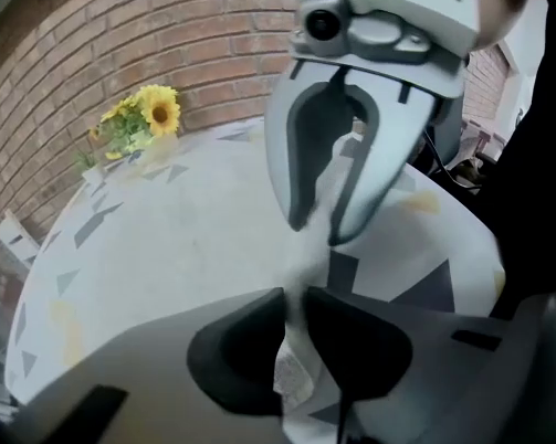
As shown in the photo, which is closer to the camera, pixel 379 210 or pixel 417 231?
pixel 417 231

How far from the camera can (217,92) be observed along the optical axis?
374 millimetres

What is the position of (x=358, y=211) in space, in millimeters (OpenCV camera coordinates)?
(51, -6, 97)

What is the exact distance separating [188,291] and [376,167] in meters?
0.174

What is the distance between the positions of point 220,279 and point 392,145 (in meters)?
0.164

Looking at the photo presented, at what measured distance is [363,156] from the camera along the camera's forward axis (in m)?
0.090

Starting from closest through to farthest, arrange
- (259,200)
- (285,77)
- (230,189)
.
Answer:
(285,77) < (259,200) < (230,189)

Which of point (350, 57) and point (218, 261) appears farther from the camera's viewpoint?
point (218, 261)

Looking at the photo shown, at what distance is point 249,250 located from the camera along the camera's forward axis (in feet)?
0.515

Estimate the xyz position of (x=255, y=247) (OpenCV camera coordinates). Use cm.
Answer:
(-2.1, 2.5, 15.7)

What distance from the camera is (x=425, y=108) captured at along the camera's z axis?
0.063 meters

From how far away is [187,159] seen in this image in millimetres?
318

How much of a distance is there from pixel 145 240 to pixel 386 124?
26.5 centimetres

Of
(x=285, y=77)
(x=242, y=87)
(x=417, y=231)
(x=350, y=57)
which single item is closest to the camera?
(x=350, y=57)

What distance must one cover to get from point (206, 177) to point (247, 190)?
0.295 feet

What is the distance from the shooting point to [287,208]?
117mm

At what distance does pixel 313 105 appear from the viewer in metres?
0.104

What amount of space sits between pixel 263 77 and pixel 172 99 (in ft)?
0.832

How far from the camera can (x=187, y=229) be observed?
18.5cm

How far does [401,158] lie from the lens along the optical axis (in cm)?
7.9

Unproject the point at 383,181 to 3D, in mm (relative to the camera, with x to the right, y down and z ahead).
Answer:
(64, -24, 88)

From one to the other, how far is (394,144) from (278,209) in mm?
133
